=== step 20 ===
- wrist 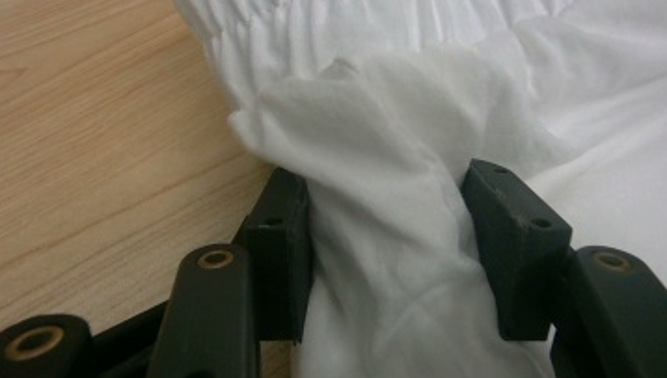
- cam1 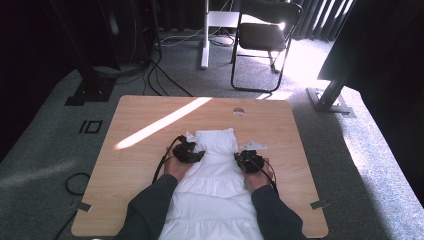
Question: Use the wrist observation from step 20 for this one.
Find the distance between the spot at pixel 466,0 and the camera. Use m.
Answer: Estimated at 0.116 meters.

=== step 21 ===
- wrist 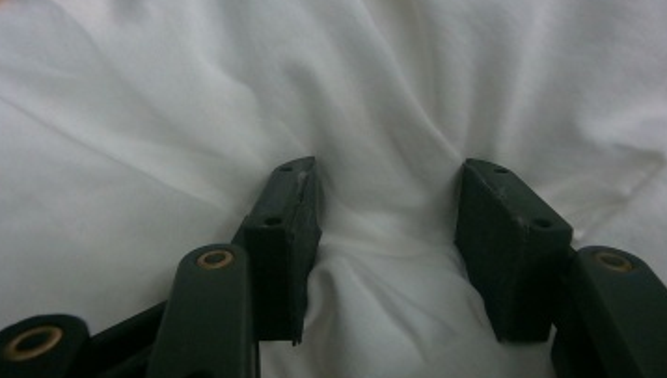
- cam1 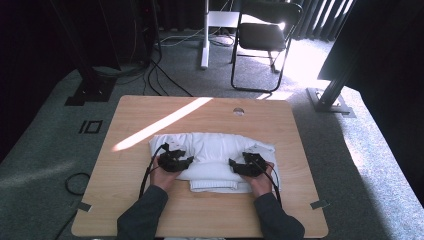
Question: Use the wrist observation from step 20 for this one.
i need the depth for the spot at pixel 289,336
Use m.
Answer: About 0.076 meters from the camera.

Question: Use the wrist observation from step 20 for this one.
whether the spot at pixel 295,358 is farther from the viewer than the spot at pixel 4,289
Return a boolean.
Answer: False

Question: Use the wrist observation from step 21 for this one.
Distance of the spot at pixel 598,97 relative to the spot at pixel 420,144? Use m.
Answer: That's roughly 0.062 meters.

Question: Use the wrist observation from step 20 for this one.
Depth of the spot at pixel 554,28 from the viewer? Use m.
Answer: Looks like 0.116 meters.

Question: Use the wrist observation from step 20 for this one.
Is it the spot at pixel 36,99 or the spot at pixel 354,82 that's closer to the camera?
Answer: Pretty sure it's the spot at pixel 354,82.

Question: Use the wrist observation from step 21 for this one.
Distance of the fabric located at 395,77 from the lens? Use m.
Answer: Depth: 0.121 meters.

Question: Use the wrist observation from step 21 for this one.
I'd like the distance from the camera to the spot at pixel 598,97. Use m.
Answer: It's 0.125 meters away.

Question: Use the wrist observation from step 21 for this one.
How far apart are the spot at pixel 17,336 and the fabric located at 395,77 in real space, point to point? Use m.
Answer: Estimated: 0.104 meters.

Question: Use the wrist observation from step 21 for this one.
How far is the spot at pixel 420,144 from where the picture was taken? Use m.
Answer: It's roughly 0.118 meters from the lens.

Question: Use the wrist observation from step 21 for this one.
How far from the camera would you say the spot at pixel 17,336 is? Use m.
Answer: 0.059 meters, roughly.

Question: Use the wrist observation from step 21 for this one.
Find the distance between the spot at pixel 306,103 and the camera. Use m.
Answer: Close to 0.125 meters.

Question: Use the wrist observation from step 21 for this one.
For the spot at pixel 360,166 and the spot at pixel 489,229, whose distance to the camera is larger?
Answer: It would be the spot at pixel 360,166.

